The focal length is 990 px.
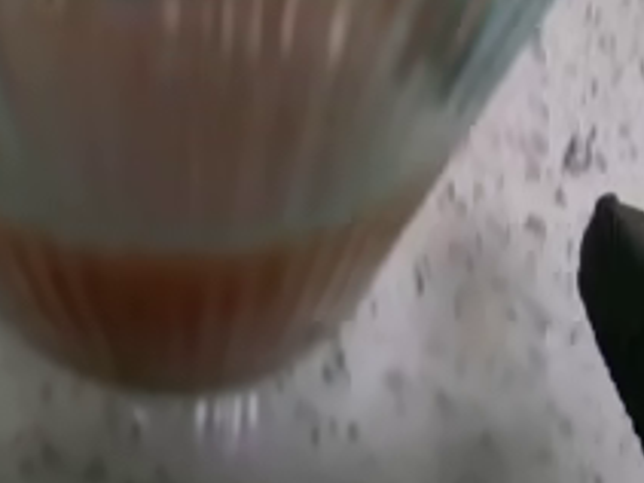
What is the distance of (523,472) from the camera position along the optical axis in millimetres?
156

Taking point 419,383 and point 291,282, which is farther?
point 419,383

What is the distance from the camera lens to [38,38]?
6.0 cm

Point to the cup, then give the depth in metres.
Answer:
[172,71], 0.063 metres

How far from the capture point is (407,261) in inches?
6.67

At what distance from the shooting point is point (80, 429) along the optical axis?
0.488 ft

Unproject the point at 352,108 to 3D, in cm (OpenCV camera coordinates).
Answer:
(0.2, -1.0, 7.5)

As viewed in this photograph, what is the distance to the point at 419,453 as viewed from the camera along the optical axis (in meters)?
0.155

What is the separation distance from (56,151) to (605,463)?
0.370ft

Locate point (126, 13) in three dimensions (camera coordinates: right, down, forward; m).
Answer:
(-0.011, -0.013, 0.057)

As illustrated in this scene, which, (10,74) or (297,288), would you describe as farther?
(297,288)

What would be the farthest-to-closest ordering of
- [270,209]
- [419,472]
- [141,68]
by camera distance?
[419,472], [270,209], [141,68]

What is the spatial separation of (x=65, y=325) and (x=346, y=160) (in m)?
0.055

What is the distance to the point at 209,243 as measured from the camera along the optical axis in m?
0.092

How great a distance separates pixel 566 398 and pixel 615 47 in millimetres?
70

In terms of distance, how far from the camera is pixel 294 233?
96 millimetres

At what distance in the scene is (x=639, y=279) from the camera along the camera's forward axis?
0.389 feet

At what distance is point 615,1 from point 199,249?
0.132 m
